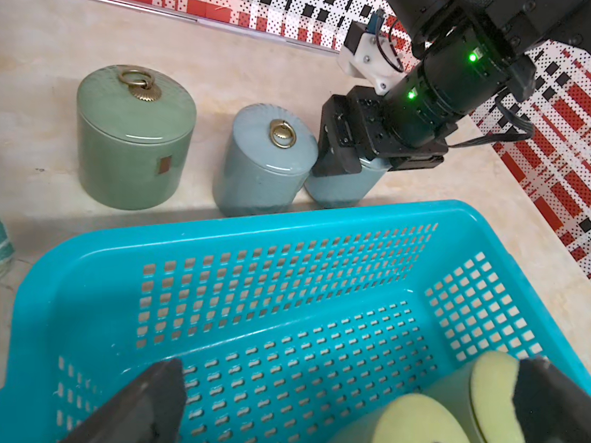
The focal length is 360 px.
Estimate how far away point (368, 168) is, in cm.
36.8
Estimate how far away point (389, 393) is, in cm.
31.9
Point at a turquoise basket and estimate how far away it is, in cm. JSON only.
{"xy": [315, 314], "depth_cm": 32.9}
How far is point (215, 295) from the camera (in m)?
0.246
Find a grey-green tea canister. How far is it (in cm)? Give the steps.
Location: (136, 110)
Opposite edges: (136, 66), (136, 209)
Apparent span = 209 - 66 = 143 px
Physical span ≈ 11.1 cm
Depth = focal length · physical span / apparent span = 360 · 11.1 / 143 = 27.9 cm
